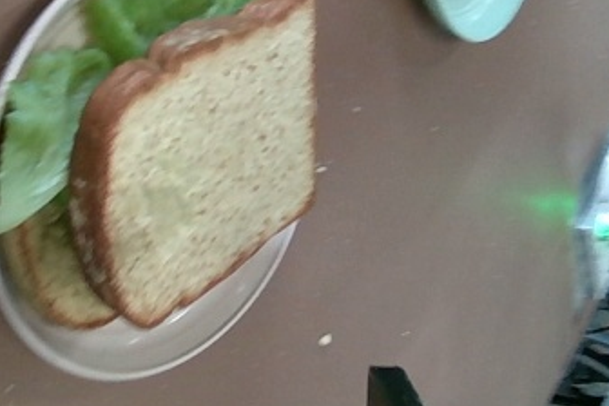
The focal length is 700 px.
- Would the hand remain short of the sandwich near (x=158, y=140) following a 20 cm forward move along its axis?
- No
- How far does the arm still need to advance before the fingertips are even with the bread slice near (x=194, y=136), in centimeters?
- 10.6 cm
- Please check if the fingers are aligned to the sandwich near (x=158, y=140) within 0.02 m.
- No
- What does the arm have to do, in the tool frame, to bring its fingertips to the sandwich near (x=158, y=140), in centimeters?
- Left: 0.7 cm, up: 4.6 cm, forward: 9.0 cm
